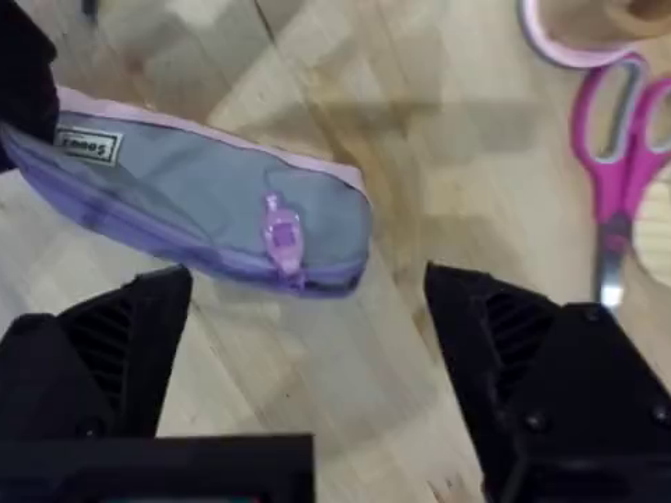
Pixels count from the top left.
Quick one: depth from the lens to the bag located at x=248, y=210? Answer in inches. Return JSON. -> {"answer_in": 9.9}
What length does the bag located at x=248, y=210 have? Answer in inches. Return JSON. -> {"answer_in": 7.2}
